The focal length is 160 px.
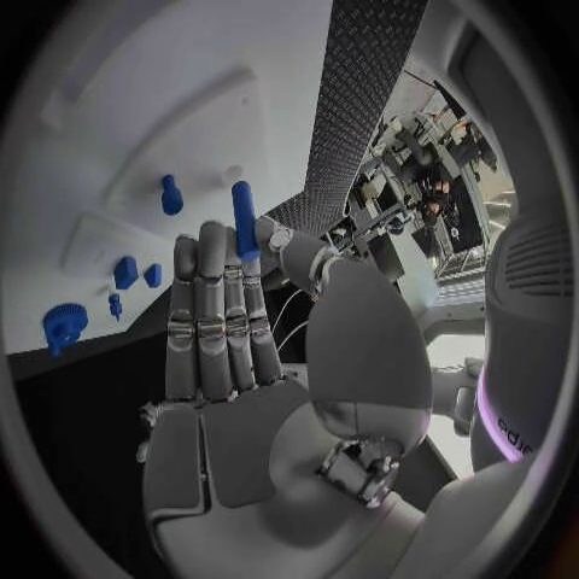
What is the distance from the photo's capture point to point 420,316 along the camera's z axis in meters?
2.826

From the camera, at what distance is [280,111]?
0.294 ft

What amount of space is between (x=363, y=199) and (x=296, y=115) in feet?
4.163

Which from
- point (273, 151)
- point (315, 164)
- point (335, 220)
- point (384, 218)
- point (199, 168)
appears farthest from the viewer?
point (384, 218)

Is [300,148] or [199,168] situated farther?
[300,148]

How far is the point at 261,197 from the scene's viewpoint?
0.578ft

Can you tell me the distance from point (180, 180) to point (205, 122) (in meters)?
0.039

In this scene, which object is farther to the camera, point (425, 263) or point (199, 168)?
point (425, 263)

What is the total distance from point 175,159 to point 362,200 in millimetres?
1328

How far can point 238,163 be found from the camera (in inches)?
4.43

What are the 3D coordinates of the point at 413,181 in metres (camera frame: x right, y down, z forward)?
(1.962, -1.316, 1.818)

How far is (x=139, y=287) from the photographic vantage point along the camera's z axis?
0.511 feet

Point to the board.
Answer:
(145, 109)

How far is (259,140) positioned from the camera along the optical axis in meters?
0.105

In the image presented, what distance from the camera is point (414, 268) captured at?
270.6 centimetres

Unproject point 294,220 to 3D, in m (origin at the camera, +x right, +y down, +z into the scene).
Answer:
(0.020, -0.109, 0.312)

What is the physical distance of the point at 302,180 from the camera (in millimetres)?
193

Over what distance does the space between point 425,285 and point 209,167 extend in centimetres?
385.7

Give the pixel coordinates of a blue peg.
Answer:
(246, 220)

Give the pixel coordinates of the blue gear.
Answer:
(64,327)
